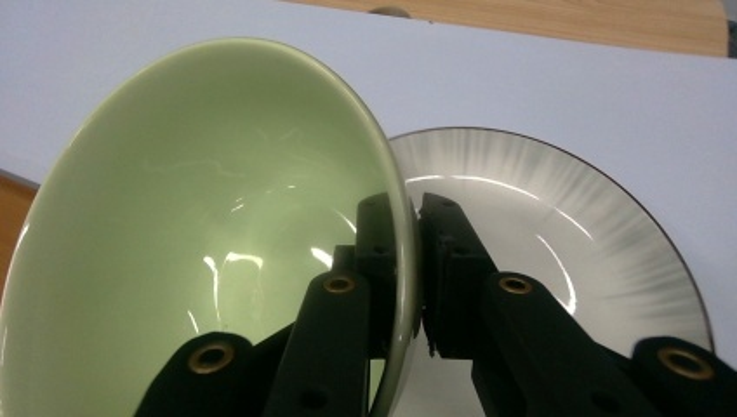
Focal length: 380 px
Find which of pixel (x=40, y=343) and the white plate at (x=557, y=235) lies farther from the camera. the white plate at (x=557, y=235)
The pale green bowl at (x=216, y=235) is less than 30 cm from camera, true? Return a boolean. true
Does the camera see pixel (x=612, y=117) at a greater distance than pixel (x=292, y=205)? Return a boolean. true
How far would I have to move to get from the white plate at (x=557, y=235) to the pale green bowl at (x=216, y=235) in a straight line in cm? Round it. 17 cm
what's the real distance pixel (x=160, y=294) to pixel (x=72, y=297)
Answer in cm. Round it. 3 cm
By how much does the camera's distance to pixel (x=160, y=294) exceed its distance to pixel (x=72, y=297) in cm? Round it. 3 cm
In this picture, how far from the camera is pixel (x=138, y=266) in cm? Round it. 17 cm
